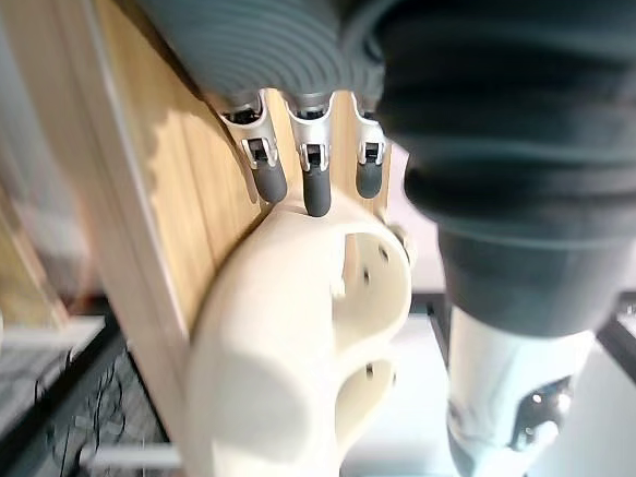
Seen from the camera, the surface at x=227, y=72 lies at a depth of 3 in.
Between the surface at x=343, y=198 and the surface at x=512, y=385, the greater distance from the camera belongs to the surface at x=343, y=198.
The Euclidean distance from the surface at x=178, y=408 to the surface at x=138, y=142 measures 3 in.
Comparing the surface at x=550, y=103 with the surface at x=178, y=408, the nearer to the camera is the surface at x=550, y=103.
